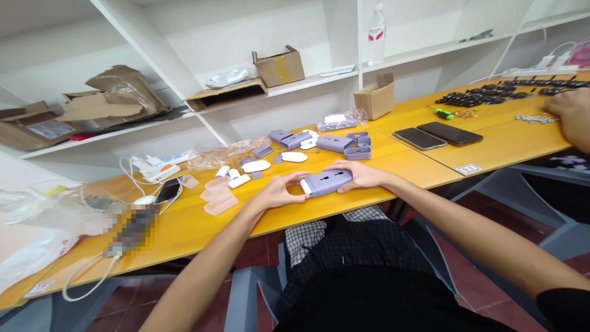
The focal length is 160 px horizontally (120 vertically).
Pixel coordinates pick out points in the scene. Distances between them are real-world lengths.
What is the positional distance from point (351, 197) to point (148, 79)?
0.99m

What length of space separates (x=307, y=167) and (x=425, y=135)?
399 millimetres

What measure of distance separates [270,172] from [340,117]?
429 mm

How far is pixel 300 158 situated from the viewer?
0.55 metres

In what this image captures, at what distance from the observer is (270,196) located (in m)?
0.37

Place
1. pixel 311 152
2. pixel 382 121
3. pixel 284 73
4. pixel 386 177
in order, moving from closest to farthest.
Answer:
pixel 386 177 < pixel 311 152 < pixel 382 121 < pixel 284 73

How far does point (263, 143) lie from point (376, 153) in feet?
1.50

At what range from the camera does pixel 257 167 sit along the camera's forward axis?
57.3 centimetres

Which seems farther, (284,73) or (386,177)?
(284,73)

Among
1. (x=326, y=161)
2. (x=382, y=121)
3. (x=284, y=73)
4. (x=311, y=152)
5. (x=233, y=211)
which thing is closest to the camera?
(x=233, y=211)

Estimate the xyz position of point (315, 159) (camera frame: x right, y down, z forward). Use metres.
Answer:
(0.071, -0.028, 0.543)

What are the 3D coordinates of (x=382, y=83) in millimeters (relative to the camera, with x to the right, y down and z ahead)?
(374, -472, 649)

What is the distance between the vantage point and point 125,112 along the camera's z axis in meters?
0.65

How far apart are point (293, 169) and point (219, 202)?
0.25 meters

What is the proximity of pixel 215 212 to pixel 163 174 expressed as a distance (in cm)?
43.7

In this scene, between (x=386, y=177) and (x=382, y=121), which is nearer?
(x=386, y=177)

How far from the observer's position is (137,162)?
763mm

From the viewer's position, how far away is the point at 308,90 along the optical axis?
93.7 cm

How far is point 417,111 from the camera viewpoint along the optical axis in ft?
2.10

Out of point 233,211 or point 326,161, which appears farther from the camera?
point 326,161

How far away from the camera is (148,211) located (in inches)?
19.96

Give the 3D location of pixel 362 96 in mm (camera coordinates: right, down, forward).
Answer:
(269, -368, 613)

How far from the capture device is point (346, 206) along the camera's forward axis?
0.36 m
